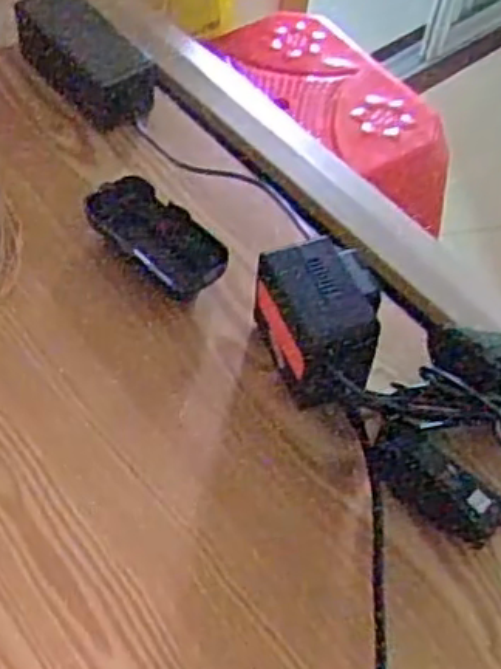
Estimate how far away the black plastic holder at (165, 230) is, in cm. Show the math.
Endpoints: (97, 188), (214, 283)
Real size ≈ 10.5 cm
Apparent size = √((214 - 97)² + (283 - 188)²) = 151 px
Focal length ≈ 910 px
Distance = focal length · real size / apparent size = 910 · 10.5 / 151 = 63.3 cm
